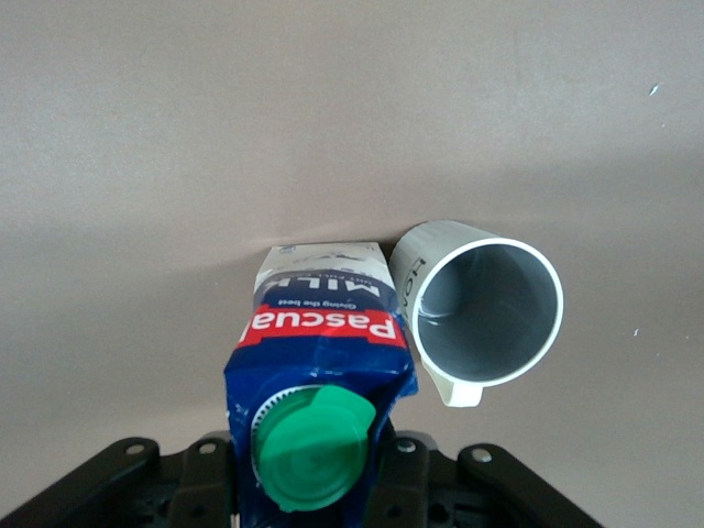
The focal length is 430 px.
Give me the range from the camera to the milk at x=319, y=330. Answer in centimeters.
13
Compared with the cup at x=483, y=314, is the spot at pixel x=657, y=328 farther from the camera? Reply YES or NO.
YES.
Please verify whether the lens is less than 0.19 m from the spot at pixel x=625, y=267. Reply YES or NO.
NO.
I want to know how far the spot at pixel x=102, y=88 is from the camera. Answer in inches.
11
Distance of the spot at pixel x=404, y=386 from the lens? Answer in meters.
0.11
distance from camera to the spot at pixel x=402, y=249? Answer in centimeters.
28
